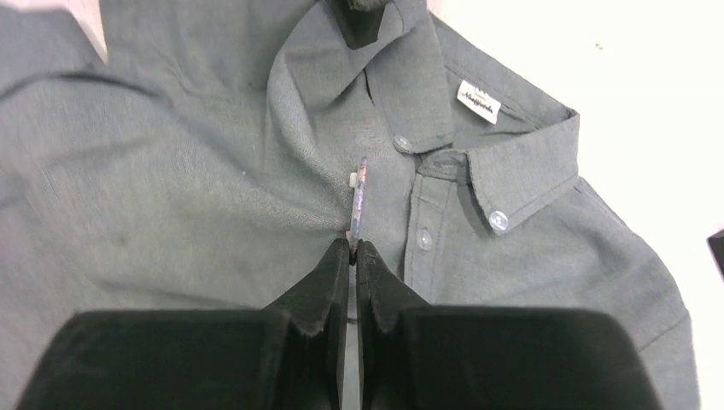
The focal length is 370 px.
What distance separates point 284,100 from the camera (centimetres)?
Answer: 19.3 centimetres
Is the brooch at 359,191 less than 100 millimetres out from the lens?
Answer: nope
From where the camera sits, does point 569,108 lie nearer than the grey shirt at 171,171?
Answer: nope
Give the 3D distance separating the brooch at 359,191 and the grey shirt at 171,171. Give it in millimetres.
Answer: 108 millimetres
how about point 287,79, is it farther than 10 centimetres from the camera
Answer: yep
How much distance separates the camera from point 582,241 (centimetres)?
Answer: 24.4 centimetres
